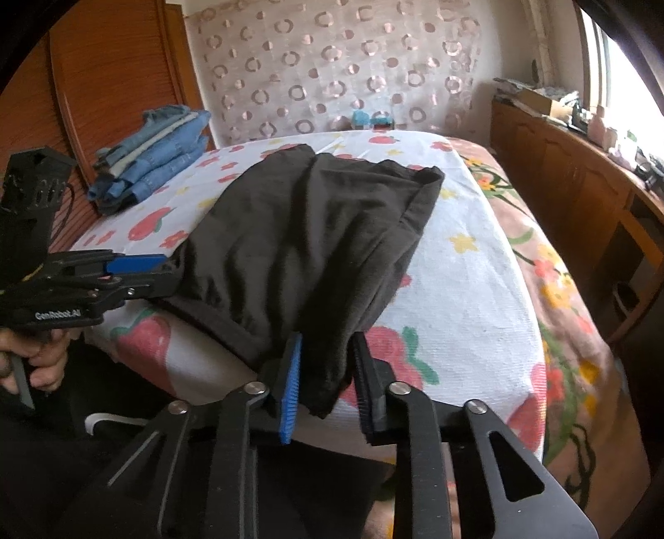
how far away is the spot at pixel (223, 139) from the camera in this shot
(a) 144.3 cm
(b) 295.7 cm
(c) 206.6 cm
c
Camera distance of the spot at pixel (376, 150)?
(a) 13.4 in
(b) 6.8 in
a
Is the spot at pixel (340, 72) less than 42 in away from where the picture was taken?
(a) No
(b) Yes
a
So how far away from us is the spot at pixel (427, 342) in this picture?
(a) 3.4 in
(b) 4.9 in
b
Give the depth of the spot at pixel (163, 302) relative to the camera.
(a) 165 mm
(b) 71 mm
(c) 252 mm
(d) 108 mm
a
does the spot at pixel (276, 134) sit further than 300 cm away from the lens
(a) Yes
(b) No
b
